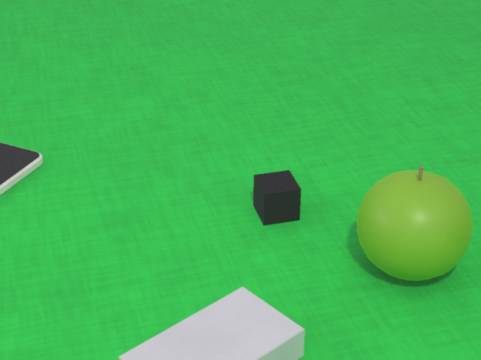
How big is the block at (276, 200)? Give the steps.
Real size ≈ 4.1 cm
Opposite edges: (273, 172), (280, 223)
Size in the image = √((280 - 273)² + (223 - 172)²) = 51 px
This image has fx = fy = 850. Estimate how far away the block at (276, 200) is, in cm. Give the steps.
Depth = focal length × real size / size in the image = 850 × 4.1 / 51 = 68.3 cm
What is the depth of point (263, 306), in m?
0.534
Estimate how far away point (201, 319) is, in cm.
52.2
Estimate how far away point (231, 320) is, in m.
0.522
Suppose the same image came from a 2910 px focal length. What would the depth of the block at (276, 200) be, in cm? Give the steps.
Depth = focal length × real size / size in the image = 2910 × 4.1 / 51 = 233.9 cm
